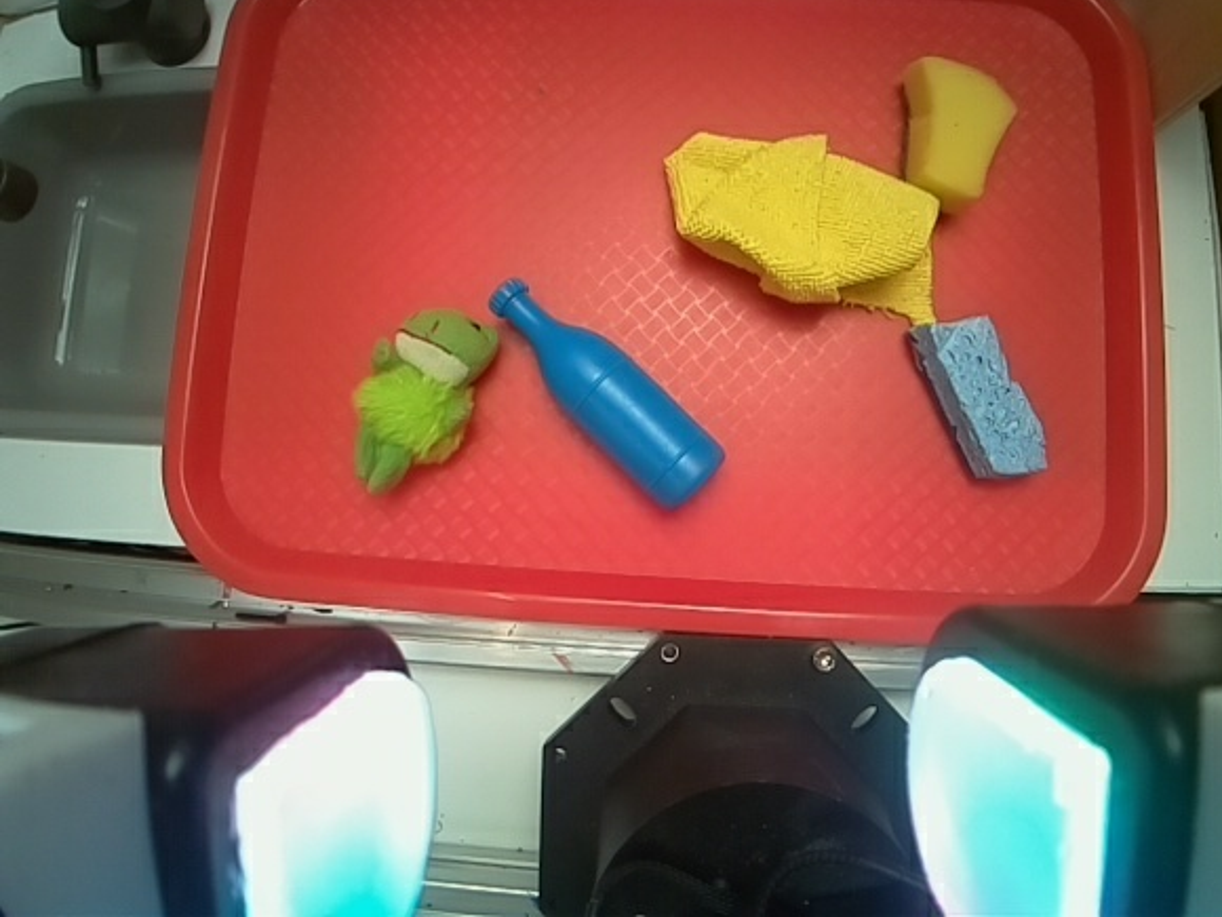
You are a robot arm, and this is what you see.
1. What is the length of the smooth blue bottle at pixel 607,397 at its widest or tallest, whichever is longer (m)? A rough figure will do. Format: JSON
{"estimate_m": 0.11}
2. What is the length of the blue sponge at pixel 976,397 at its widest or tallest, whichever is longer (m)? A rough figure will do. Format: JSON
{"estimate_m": 0.07}
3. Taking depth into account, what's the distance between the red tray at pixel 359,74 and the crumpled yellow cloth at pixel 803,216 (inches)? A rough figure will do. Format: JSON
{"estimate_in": 8}
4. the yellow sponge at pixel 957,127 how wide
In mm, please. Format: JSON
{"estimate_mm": 39}
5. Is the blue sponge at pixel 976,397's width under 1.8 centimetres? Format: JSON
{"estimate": false}
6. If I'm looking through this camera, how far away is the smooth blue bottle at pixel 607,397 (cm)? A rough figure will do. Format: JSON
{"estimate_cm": 27}
